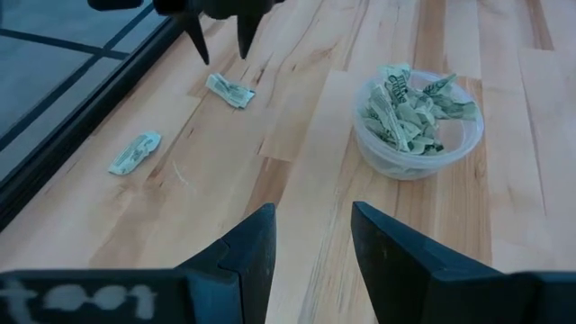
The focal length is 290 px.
What is the true 3D distance from the point at <508, 145> to the filled cup near <418, 121>?
[A] 12.6 cm [B] 24.9 cm
Answer:
[A] 12.6 cm
Compare the depth of the filled cup near <418, 121> and the point at <221, 129>; which is closer to the camera?
[A] the filled cup near <418, 121> [B] the point at <221, 129>
Answer:
[A] the filled cup near <418, 121>
What depth would a depth sensor at the camera report for the point at <327, 52>?
[A] 93.4 cm [B] 59.5 cm [C] 146.5 cm [D] 37.9 cm
Answer:
[D] 37.9 cm
